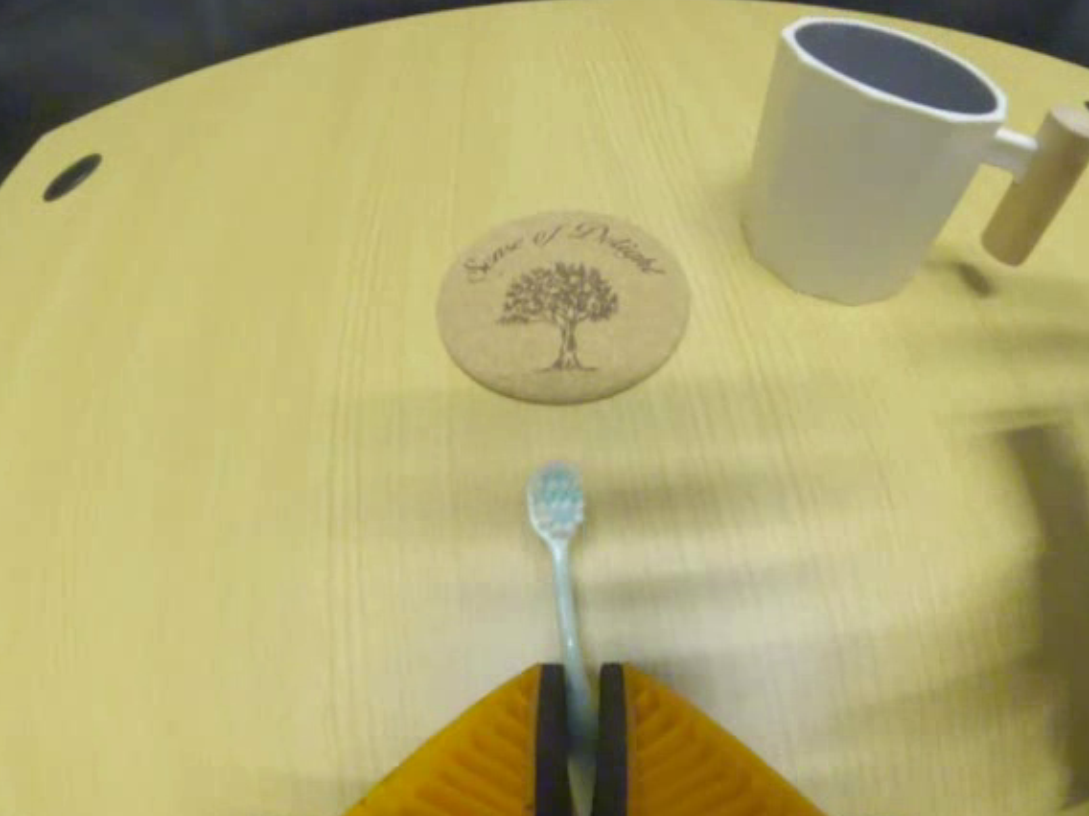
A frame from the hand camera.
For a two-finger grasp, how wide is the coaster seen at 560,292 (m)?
0.093 m
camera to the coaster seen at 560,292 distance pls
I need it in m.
0.222 m
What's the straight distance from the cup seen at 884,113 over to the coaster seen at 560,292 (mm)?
134 mm
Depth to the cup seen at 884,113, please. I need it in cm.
13.8 cm
